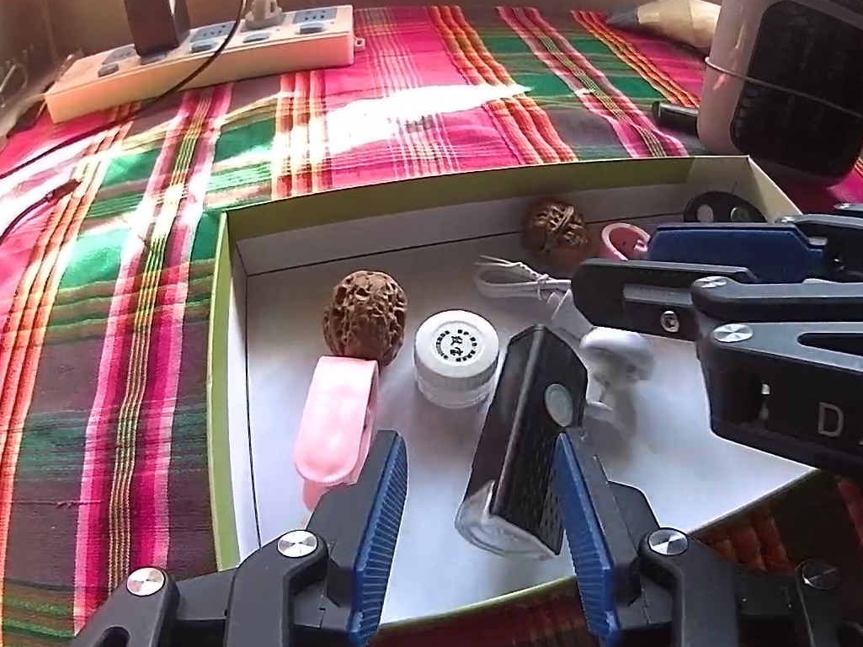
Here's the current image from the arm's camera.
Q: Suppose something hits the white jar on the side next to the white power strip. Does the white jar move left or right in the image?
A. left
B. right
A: B
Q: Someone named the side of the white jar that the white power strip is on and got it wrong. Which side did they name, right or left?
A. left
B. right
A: B
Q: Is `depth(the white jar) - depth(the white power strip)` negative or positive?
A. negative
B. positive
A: A
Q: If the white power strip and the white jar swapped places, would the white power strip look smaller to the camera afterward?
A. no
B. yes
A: A
